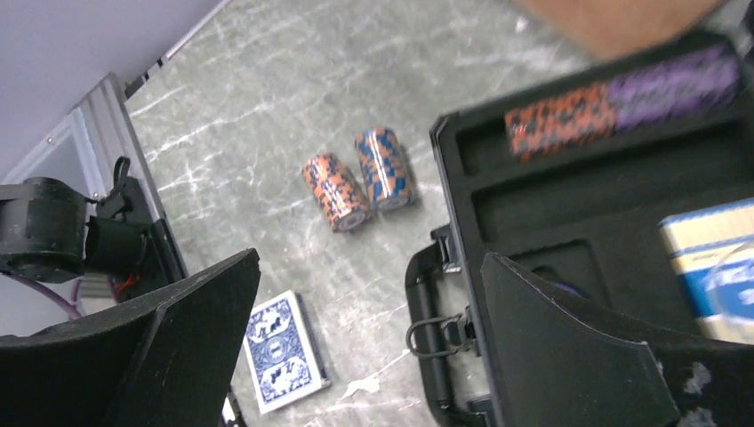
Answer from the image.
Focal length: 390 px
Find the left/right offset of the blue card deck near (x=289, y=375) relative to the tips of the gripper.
7.8 centimeters to the left
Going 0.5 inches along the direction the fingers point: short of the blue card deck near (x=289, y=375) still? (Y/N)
Y
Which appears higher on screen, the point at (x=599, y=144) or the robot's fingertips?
the point at (x=599, y=144)
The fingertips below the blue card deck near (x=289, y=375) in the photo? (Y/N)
N
